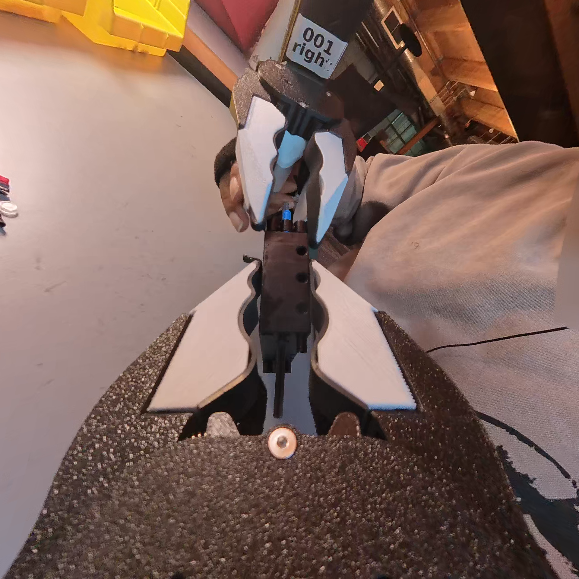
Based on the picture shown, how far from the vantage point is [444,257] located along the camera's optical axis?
24.7 cm

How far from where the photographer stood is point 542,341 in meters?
0.182

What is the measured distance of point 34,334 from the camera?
0.429 ft

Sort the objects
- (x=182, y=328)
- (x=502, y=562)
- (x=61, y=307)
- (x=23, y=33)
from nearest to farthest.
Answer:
(x=502, y=562), (x=182, y=328), (x=61, y=307), (x=23, y=33)

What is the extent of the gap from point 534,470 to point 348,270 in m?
0.256

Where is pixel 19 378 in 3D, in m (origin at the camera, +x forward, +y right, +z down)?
(0.118, -0.132, 0.043)

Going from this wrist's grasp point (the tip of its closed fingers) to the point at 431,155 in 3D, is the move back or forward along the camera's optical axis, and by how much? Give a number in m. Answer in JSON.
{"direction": "forward", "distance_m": 0.200}

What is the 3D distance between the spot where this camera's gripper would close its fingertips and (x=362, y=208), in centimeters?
30.6

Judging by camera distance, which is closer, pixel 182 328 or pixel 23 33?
pixel 182 328

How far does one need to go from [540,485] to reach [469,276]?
15.2cm

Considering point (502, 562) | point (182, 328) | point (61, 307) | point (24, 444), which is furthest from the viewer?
point (61, 307)

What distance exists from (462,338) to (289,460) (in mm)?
220

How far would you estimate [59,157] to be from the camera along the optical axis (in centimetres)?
20.1

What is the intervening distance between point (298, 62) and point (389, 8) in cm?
706.7

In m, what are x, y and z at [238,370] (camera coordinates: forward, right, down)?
(0.072, -0.015, 0.024)

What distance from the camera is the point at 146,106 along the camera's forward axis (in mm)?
335

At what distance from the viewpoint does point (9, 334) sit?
0.125m

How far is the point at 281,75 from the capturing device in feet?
0.595

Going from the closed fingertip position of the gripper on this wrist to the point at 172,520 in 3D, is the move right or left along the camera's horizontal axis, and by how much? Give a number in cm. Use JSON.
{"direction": "left", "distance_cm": 2.0}

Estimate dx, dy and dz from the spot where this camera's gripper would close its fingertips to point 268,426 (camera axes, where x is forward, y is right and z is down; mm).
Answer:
(39, -16, 123)

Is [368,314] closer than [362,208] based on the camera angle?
Yes

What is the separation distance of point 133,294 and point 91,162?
141 millimetres

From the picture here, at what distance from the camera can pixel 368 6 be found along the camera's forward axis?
155 mm

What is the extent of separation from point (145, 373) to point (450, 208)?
33.5 centimetres

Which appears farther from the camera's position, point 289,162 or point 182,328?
point 289,162

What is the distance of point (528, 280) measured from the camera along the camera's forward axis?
7.80 inches

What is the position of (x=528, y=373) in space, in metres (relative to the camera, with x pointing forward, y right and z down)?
(0.177, 0.174, 0.061)
